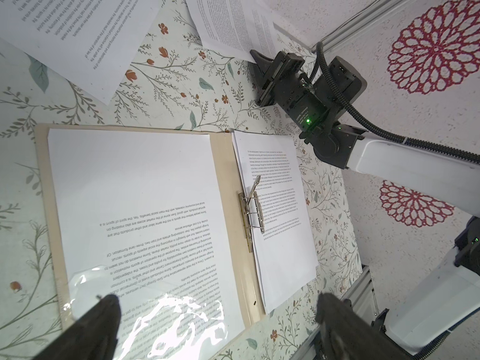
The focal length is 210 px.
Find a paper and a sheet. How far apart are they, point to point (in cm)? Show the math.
Paper: at (84, 37), depth ≈ 25.5 cm
Sheet: at (141, 210), depth ≈ 26.3 cm
Offset across the image ≈ 20.9 cm
Depth offset = 26.3 − 25.5 = 0.8 cm
Total distance = √(offset across the image² + depth offset²) = √(20.9² + 0.8²) = 20.9 cm
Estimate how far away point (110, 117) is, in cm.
26.0
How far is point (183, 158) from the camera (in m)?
0.314
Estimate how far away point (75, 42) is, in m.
0.248
